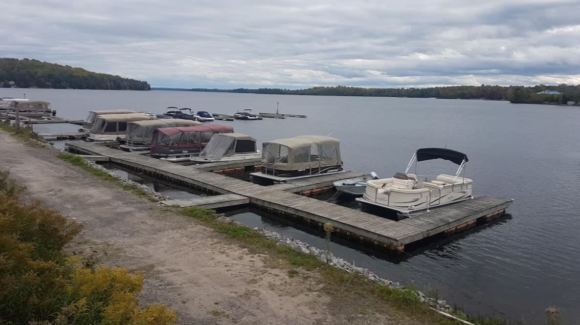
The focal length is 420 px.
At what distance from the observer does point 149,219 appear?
13258mm

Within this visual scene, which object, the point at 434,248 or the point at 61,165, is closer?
the point at 434,248

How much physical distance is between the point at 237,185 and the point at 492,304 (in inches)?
512

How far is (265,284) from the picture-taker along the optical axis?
8.89 metres

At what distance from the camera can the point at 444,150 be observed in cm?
2156

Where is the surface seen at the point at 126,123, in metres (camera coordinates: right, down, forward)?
(-14.19, -3.35, 36.69)

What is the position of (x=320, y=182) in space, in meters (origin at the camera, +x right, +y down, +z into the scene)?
(1.65, 1.06, 22.88)

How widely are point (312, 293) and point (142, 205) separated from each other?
855cm

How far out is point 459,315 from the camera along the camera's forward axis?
8625mm

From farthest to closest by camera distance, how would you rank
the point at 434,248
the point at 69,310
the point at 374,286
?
the point at 434,248 → the point at 374,286 → the point at 69,310

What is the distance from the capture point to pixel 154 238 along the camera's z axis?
1151 centimetres

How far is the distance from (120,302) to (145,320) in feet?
2.02

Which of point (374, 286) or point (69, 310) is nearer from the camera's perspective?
point (69, 310)

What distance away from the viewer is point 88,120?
41.5m

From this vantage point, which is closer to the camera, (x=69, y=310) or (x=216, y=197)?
(x=69, y=310)

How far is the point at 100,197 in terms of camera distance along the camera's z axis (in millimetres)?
15750

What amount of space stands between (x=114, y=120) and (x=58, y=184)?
68.8ft

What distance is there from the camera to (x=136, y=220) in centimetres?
1313

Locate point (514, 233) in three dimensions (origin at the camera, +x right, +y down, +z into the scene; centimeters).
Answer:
(972, 309, 1833)

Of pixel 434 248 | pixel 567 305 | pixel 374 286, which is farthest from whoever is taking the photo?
pixel 434 248

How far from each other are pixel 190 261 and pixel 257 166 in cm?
1863

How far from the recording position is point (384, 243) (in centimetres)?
1452

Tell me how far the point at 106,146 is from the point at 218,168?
12.0 meters
